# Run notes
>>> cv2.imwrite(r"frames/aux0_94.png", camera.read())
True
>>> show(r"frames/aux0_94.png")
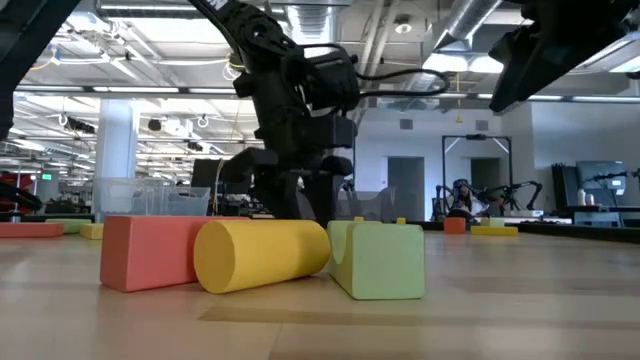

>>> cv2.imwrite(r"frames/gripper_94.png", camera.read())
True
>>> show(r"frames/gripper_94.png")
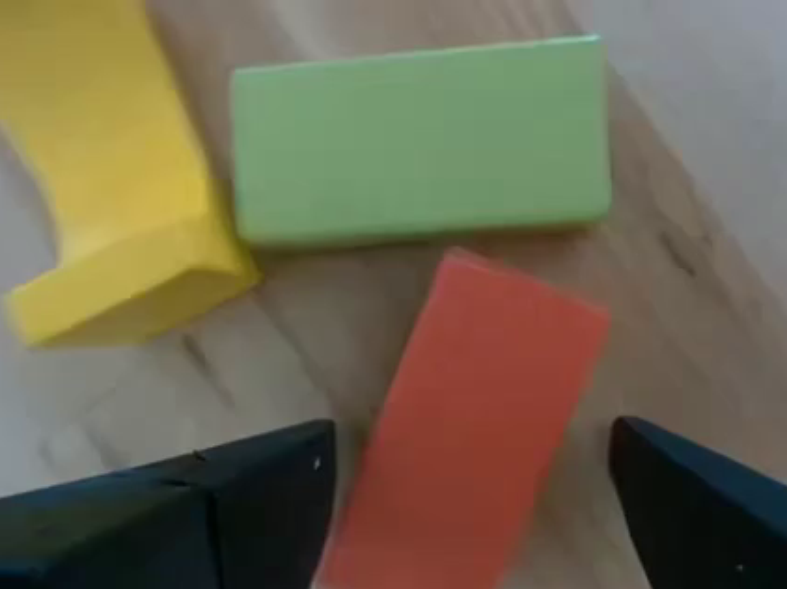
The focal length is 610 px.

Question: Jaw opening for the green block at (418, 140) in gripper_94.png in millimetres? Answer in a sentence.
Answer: From the image, the width of the green block at (418, 140) in gripper_94.png is estimated at 29 mm.

